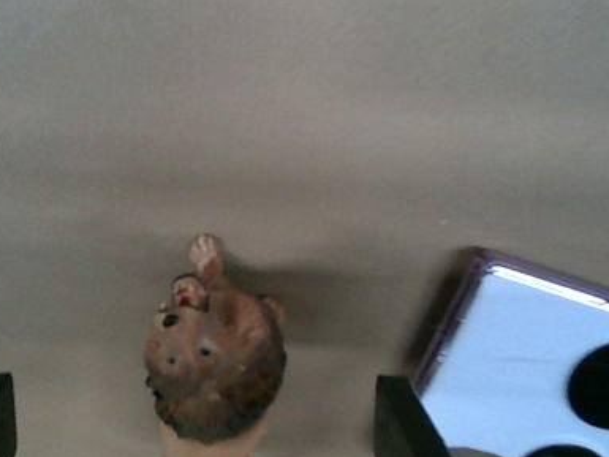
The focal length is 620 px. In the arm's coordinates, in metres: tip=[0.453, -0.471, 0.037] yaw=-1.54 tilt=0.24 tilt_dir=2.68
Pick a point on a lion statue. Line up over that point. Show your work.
Lion statue: at (212, 377)
Where the gripper would land: (195, 412)
Error right in the picture ~ 0.009 m
Error up in the picture ~ 0.028 m
Picture right, in the arm's axes = (cos(yaw), sin(yaw)) = (cos(-1.54), sin(-1.54)) = (0.031, -1.000)
Picture up, in the arm's axes = (-sin(yaw), cos(yaw)) = (1.000, 0.031)
Move = error right * picture right + error up * picture up = 0.009 * (0.031, -1.000) + 0.028 * (1.000, 0.031) = (0.028, -0.008) m
Target = tip + move = (0.453, -0.471) + (0.028, -0.008) = (0.481, -0.479) m
Length of the move = sqrt(0.028**2 + (-0.008)**2) = 0.029 m
Lined up already (within 0.02 m)? 0.029 >= 0.02, so no
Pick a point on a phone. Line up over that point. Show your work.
Phone: at (568, 367)
Where the gripper would land: (195, 412)
Error right in the picture ~ 0.107 m
Error up in the picture ~ 0.000 m
Picture right, in the arm's axes = (cos(yaw), sin(yaw)) = (cos(-1.54), sin(-1.54)) = (0.031, -1.000)
Picture up, in the arm's axes = (-sin(yaw), cos(yaw)) = (1.000, 0.031)
Move = error right * picture right + error up * picture up = 0.107 * (0.031, -1.000) + 0.000 * (1.000, 0.031) = (0.003, -0.107) m
Target = tip + move = (0.453, -0.471) + (0.003, -0.107) = (0.456, -0.578) m
Length of the move = sqrt(0.003**2 + (-0.107)**2) = 0.107 m
Lined up already (within 0.02 m)? 0.107 >= 0.02, so no
